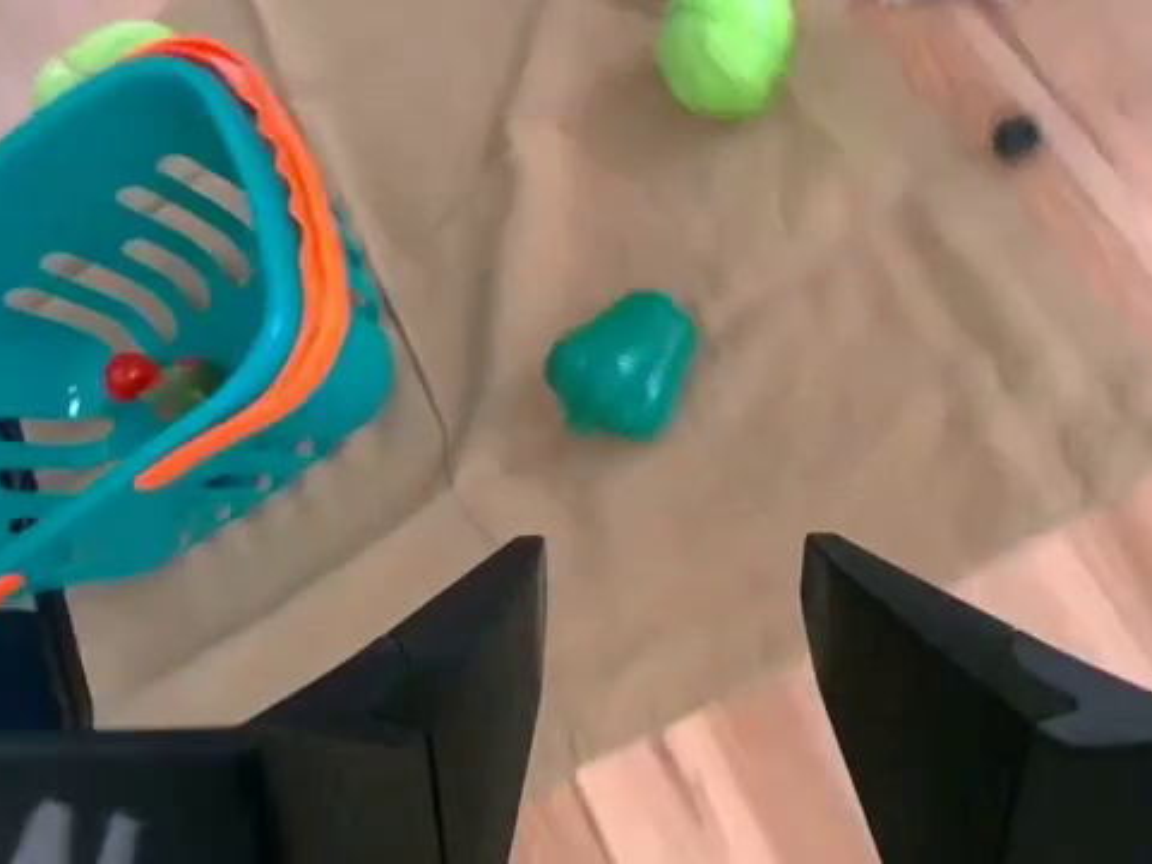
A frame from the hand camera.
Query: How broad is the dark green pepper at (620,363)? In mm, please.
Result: My estimate is 55 millimeters.
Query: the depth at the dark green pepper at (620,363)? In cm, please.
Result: It's 26.1 centimeters away.
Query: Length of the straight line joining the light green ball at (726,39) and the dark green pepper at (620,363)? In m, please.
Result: Roughly 0.119 meters in a straight line.
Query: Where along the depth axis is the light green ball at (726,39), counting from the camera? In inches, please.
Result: 10.6 inches from the camera.
